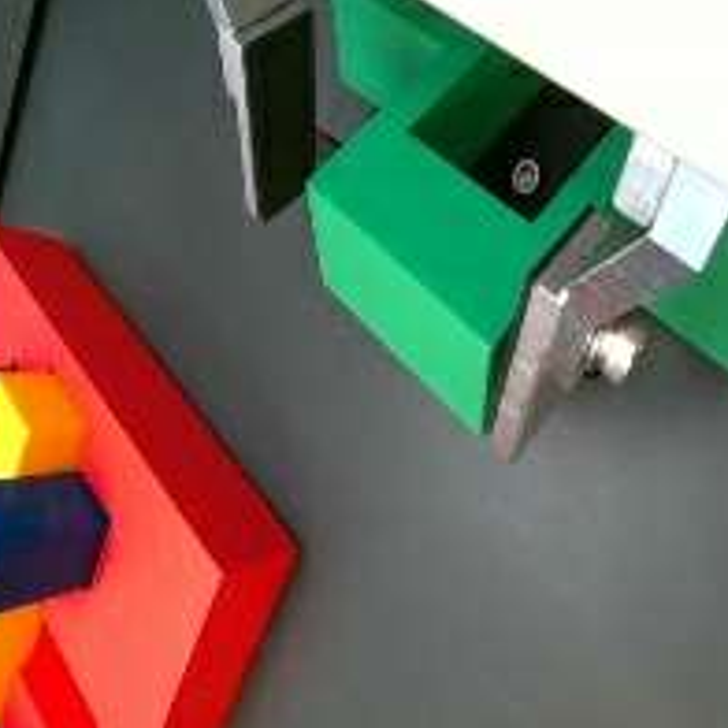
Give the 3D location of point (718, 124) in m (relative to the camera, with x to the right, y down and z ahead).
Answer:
(0.039, -0.020, 0.066)

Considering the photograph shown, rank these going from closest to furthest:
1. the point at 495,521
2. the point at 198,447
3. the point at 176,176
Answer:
the point at 495,521, the point at 198,447, the point at 176,176

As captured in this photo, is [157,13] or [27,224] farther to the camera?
[27,224]

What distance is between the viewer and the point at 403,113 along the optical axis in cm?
16.5

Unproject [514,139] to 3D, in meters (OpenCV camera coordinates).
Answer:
(0.055, -0.062, 0.219)

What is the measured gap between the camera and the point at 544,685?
21.1cm

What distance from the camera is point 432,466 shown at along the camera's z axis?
0.778 ft

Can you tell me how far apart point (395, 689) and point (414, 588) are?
0.034m

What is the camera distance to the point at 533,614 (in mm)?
214

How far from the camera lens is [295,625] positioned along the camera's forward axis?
0.269m

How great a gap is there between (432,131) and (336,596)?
0.159 metres

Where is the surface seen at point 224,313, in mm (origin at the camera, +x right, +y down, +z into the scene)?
(-72, -19, 300)

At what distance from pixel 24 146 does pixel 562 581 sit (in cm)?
40.4

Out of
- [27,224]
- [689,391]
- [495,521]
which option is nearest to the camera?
[689,391]

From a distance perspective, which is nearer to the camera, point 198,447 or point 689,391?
point 689,391

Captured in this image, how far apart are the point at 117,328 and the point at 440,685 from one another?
223mm

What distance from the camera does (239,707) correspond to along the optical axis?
0.937 ft

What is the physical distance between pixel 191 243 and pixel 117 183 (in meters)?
0.073

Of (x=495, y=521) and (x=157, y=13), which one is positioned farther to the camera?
(x=157, y=13)

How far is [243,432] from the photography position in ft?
0.953

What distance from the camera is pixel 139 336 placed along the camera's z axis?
0.334m

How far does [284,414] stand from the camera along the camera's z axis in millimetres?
278

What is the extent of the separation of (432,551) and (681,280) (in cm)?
15.7
